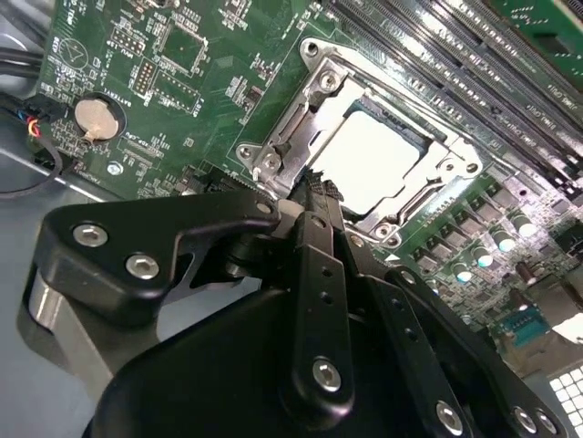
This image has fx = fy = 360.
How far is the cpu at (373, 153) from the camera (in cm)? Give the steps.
Physical size ≈ 3.8 cm
Opposite edges: (343, 194), (392, 130)
Apparent size = √((392 - 343)² + (194 - 130)²) = 81 px
Distance from the camera = focal length × physical size / apparent size = 360 × 3.8 / 81 = 16.9 cm
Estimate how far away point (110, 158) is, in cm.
18.3
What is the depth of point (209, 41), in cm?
14.9
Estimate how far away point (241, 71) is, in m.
0.155
